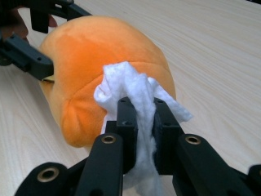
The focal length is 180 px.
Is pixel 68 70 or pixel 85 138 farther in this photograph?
pixel 68 70

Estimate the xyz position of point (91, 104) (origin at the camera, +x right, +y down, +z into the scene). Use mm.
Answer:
(-23, 4, 104)

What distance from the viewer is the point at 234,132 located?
19.3 cm

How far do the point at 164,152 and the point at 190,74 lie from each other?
20.0 cm

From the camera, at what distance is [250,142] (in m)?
0.186

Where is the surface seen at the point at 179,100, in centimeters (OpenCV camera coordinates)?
(6.1, 0.4, 22.3)

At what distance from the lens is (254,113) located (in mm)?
210

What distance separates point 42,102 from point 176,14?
32.4 cm

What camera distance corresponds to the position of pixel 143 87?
0.096m

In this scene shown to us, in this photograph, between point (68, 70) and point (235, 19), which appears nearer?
point (68, 70)

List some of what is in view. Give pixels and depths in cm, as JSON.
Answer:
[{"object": "crumpled white wipe", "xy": [129, 83], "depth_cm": 9.8}]

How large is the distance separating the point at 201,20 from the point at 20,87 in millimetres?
353

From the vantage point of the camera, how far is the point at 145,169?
79mm

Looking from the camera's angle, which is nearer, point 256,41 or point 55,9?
point 55,9

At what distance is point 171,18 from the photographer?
370 millimetres

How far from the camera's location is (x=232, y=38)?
12.44 inches

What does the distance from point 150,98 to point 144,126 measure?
0.63 inches

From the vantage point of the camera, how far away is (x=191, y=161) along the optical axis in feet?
0.189
